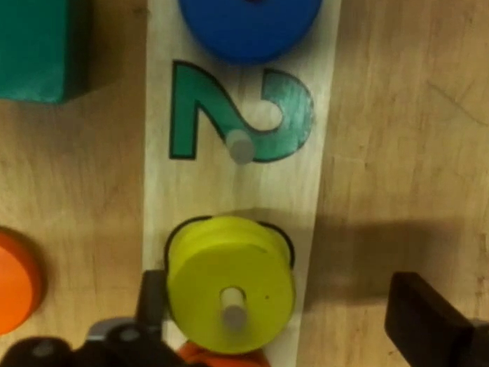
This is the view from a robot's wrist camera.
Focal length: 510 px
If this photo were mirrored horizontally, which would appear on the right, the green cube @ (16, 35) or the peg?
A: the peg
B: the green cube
B
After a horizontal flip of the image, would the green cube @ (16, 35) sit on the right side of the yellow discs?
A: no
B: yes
B
